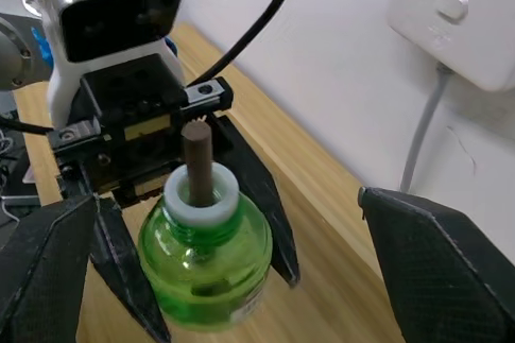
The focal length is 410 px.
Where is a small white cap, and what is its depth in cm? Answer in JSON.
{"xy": [227, 190], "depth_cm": 12.8}
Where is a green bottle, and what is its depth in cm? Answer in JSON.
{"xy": [206, 256], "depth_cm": 13.1}
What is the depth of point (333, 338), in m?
0.290
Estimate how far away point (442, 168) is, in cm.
30.4
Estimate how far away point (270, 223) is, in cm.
16.2
